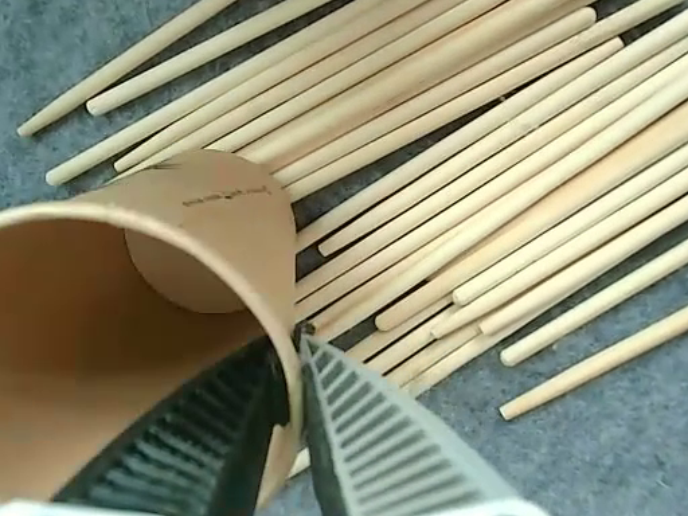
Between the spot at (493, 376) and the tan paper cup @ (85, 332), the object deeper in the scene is the spot at (493, 376).
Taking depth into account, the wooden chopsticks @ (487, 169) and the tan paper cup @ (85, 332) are 4.8 inches apart.
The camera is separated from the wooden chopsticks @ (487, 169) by 7.0 inches.
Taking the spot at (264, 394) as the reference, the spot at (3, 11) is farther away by 3.2 inches.
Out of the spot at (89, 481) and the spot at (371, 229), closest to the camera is the spot at (89, 481).
